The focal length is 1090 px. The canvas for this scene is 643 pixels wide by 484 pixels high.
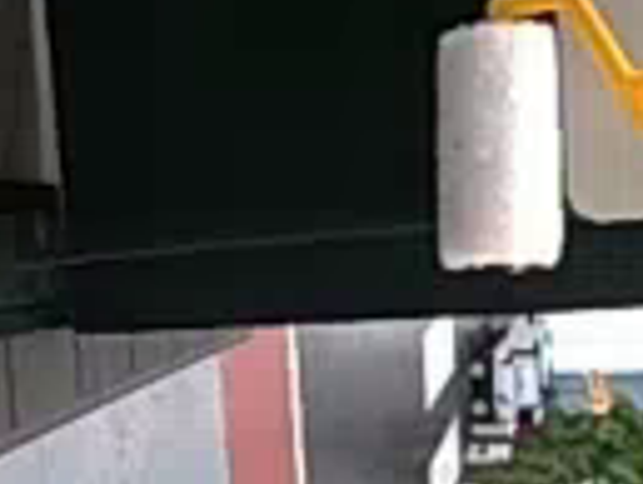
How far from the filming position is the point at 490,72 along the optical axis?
1.183ft

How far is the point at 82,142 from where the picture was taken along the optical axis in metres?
0.51

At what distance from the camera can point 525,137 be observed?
360 millimetres

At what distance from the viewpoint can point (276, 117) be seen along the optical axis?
0.49 meters

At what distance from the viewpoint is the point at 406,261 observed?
0.48 metres

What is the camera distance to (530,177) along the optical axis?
1.179 ft

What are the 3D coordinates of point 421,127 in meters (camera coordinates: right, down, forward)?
(0.040, -0.047, 0.470)

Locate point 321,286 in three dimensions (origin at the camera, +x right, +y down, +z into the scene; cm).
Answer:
(-0.1, 2.1, 49.0)

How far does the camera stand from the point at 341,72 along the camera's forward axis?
0.48m

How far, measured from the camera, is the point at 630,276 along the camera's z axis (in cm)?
45.9

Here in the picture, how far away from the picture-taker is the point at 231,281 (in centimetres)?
50.3
